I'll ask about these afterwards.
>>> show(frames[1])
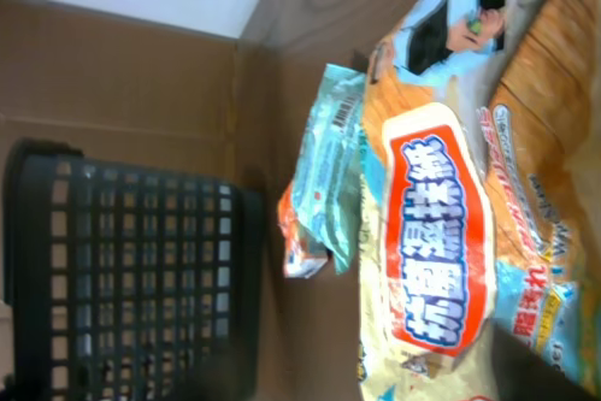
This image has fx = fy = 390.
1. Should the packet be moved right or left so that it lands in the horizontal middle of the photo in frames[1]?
Left.
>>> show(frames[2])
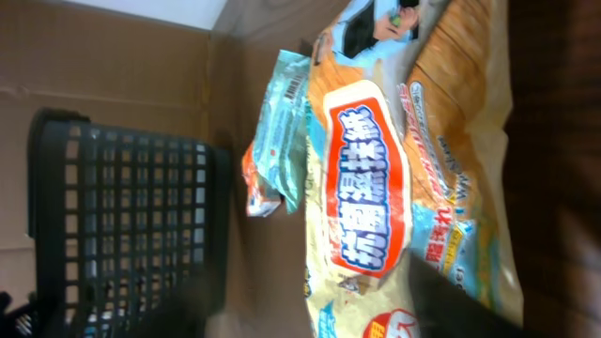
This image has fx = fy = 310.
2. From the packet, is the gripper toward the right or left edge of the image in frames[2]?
Left.
